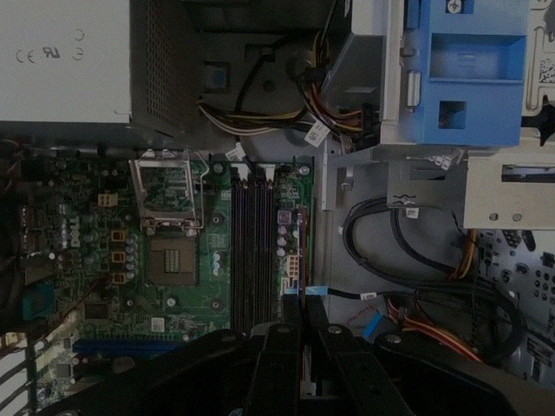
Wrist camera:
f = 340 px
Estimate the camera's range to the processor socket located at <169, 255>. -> around 29.1 cm
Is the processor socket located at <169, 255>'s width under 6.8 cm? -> yes
